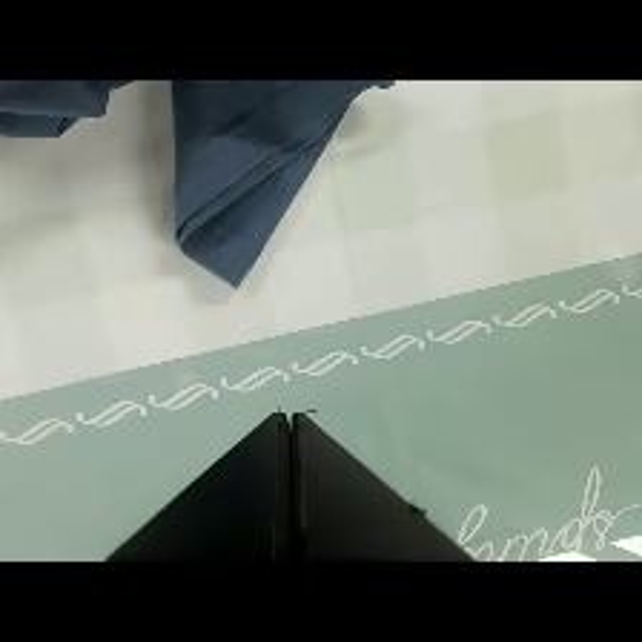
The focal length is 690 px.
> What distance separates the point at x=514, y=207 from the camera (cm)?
Maybe 34.4 cm.
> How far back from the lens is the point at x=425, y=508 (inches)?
Depth: 14.1 in.
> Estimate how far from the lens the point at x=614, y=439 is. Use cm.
The camera is 36.6 cm from the point at x=614, y=439.
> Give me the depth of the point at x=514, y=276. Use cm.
It's roughly 34.8 cm from the lens.
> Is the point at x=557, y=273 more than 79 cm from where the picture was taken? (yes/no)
No.
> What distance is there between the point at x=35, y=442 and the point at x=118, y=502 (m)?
Best guess: 0.048 m.
